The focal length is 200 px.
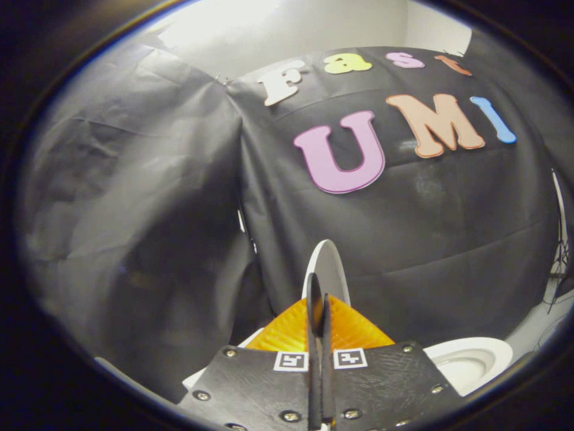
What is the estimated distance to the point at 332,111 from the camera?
0.667 m

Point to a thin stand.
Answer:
(559, 251)

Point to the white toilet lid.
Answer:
[331,268]

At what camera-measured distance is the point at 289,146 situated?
742 mm

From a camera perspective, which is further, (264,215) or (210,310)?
(264,215)

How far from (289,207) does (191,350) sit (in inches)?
24.19

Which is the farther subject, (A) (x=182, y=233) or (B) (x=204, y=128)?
(B) (x=204, y=128)

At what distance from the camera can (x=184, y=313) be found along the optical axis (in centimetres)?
33.1

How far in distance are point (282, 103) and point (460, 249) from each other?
3.283 feet

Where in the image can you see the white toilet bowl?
(470,359)

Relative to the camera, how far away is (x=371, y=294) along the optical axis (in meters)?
0.600

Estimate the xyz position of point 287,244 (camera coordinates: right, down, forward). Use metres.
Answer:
(0.002, 0.120, 0.702)

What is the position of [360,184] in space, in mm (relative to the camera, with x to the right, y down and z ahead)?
(246, -123, 627)

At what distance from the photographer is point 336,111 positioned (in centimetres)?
65.9

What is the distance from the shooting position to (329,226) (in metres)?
0.671

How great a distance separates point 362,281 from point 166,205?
2.149 feet

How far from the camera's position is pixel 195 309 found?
1.184ft

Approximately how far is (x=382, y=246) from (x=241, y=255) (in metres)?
0.459

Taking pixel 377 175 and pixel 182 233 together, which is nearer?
pixel 182 233

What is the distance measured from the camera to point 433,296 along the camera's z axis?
1.645ft
